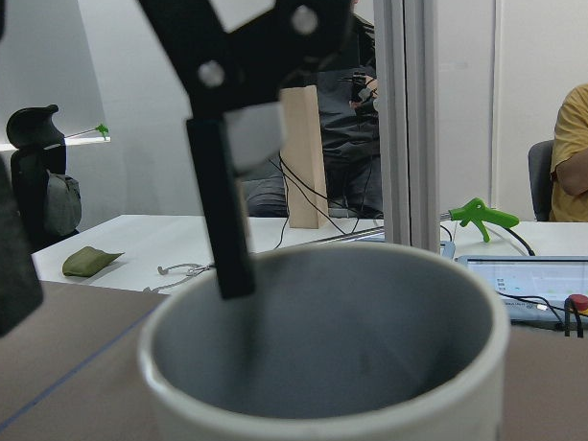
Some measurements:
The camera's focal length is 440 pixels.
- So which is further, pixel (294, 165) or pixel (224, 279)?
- Pixel (294, 165).
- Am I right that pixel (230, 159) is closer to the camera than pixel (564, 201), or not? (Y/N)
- Y.
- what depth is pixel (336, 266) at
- ~0.14 m.
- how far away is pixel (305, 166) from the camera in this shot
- ~1.23 m.
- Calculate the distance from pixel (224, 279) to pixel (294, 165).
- ~1.10 m.
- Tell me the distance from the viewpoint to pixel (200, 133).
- ~0.14 m.
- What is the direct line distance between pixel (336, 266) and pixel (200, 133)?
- ~0.06 m.
